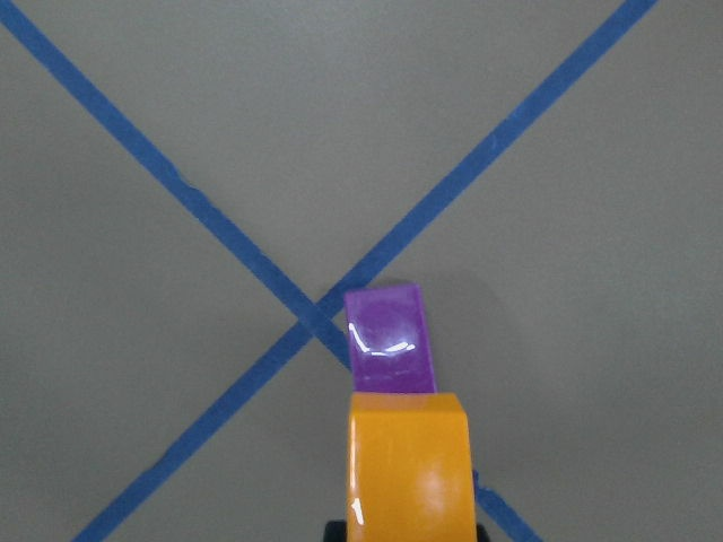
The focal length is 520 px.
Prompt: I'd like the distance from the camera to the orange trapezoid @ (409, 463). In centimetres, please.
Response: About 14.4 centimetres.

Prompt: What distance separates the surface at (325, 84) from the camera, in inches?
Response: About 8.9 inches.

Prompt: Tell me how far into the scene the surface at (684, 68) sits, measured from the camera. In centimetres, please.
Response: About 22.1 centimetres.

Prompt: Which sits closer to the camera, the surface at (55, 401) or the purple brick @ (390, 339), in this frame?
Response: The purple brick @ (390, 339).

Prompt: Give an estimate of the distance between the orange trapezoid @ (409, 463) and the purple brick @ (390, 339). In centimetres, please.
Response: About 6.3 centimetres.

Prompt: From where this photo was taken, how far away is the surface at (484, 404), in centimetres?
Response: About 22.9 centimetres.

